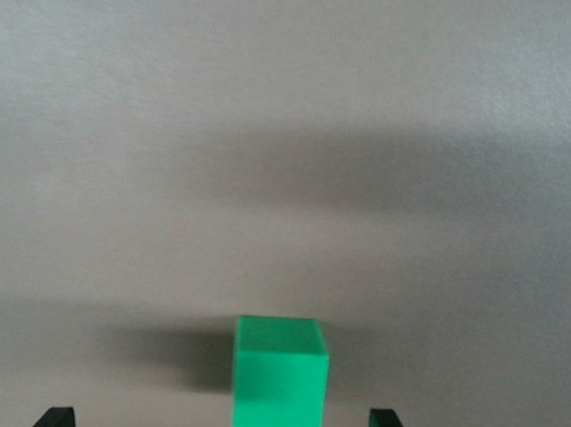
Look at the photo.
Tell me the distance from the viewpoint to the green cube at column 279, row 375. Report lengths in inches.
about 6.7 inches
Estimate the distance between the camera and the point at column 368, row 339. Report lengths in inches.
about 8.5 inches
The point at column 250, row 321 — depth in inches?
about 8.0 inches
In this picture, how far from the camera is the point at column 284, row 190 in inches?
about 8.0 inches
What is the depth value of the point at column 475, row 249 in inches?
about 8.3 inches
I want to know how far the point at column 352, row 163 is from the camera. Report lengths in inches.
about 8.0 inches
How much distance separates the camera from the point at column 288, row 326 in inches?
about 7.8 inches
